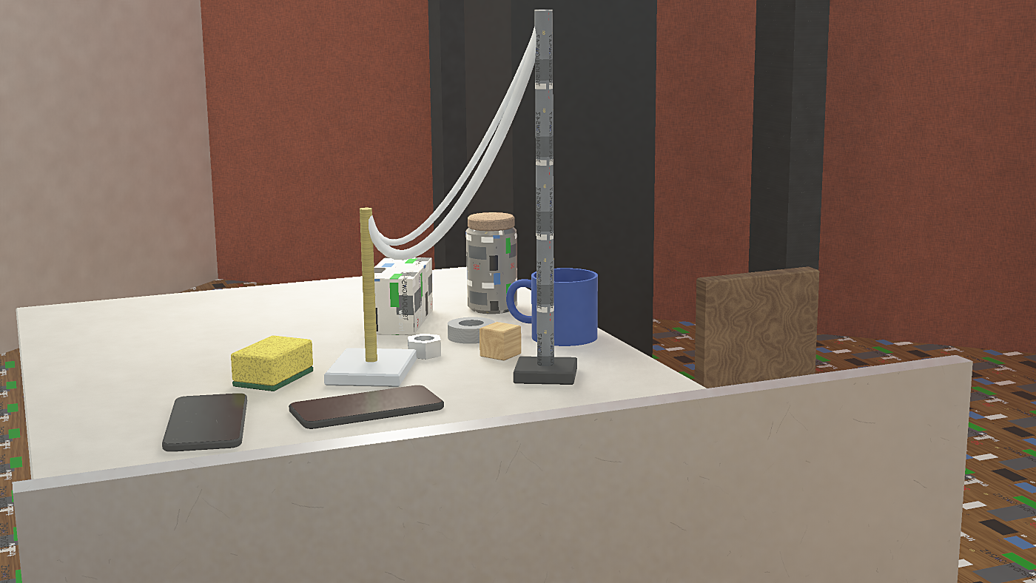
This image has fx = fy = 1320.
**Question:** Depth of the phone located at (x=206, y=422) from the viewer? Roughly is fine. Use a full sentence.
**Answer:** Along the camera's viewing axis, the phone located at (x=206, y=422) is 1.3 meters out.

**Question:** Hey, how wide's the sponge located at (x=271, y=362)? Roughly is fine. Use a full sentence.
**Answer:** The true width of the sponge located at (x=271, y=362) is 0.1 meters.

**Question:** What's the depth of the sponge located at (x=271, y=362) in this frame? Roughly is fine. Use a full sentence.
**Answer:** The sponge located at (x=271, y=362) has a depth from the camera of 1.5 meters.

